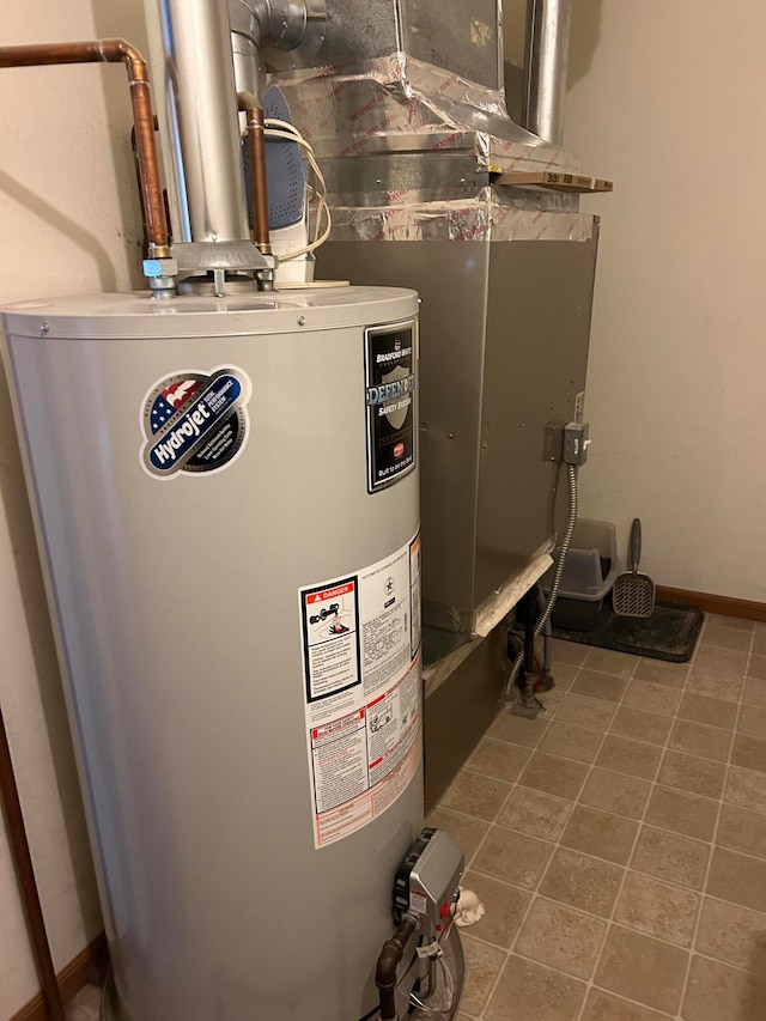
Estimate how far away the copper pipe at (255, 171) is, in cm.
110.5
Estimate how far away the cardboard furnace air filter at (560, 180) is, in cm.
141.8
